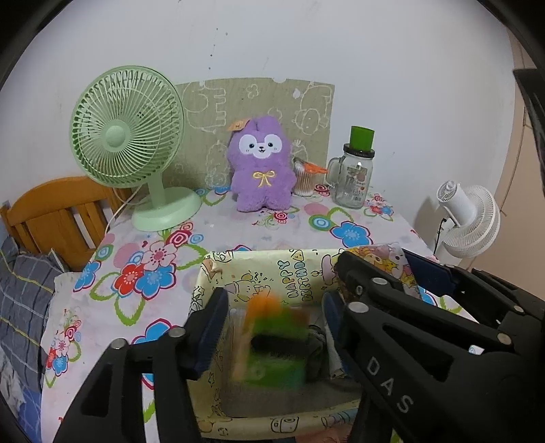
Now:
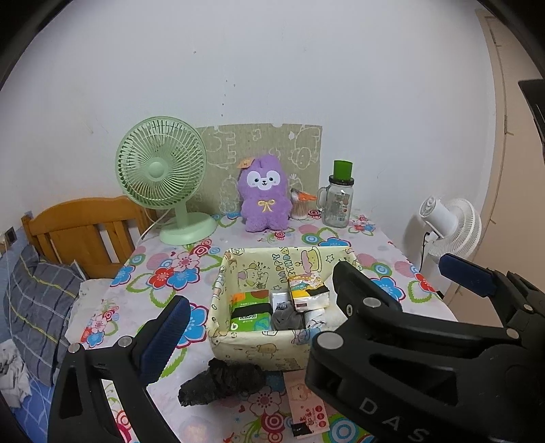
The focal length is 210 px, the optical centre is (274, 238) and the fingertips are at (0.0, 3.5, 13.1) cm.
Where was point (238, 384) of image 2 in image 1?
out of view
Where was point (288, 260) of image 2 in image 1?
[301, 269]
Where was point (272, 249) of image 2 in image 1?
[278, 252]
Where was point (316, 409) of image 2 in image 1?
out of view
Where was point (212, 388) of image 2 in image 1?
out of view
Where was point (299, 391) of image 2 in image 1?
out of view
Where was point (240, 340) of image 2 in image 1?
[234, 437]
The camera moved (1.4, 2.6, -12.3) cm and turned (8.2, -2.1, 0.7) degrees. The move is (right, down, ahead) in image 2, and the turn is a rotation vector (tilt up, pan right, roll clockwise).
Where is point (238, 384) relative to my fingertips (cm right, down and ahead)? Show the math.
Same point in image 1: out of view, so can't triangulate
Estimated depth ≈ 18.5 cm
Right of the camera ≈ -3.9 cm
Down from the camera ≈ 15.8 cm
Offset = (right, down, depth) - fingertips = (-3.9, 15.8, 18.5) - (0.0, 3.5, 13.1) = (-3.9, 12.3, 5.4) cm
Between the fingers? no
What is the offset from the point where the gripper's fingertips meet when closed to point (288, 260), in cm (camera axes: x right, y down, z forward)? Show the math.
Same point in image 1: (301, 269)
Lens distortion: small
With the camera's turn undone = (301, 269) rotated by (-8.2, 2.1, -0.7) degrees = (310, 300)
Parallax in y = 300 - 260 = 40 px
Pixels from centre = 300 - 238 = 62 px
Depth = (focal length * move down - pixels from centre * move ahead) / parallax = (210 * 2.6 - 62 * (-12.3)) / 40 = (546 - (-762.6)) / 40 = 1308.6 / 40 = 32.7 cm
Right of the camera = (x - centre x) * depth / focal length = (288 - 274) * 32.7 / 210 = 2.2 cm
Down from the camera = (y - centre y) * depth / focal length = (260 - 238) * 32.7 / 210 = 3.4 cm
Offset = (right, down, depth) - fingertips = (2.2, 3.4, 32.7) - (0.0, 3.5, 13.1) = (2.2, -0.1, 19.6) cm
Between the fingers? no
